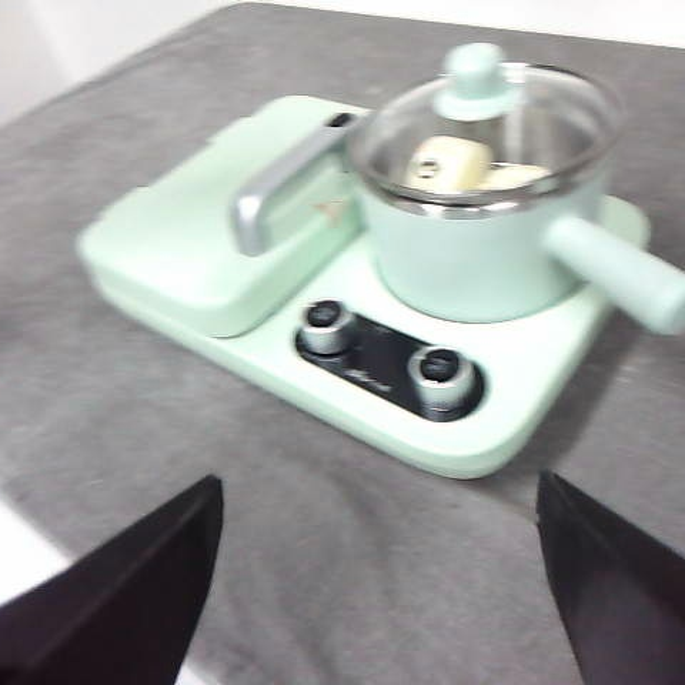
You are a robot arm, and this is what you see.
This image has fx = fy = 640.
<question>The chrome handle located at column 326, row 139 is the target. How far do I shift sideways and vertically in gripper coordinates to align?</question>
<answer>left by 3.5 cm, up by 4.1 cm</answer>
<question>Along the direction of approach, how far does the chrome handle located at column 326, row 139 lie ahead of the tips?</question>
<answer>about 36.4 cm</answer>
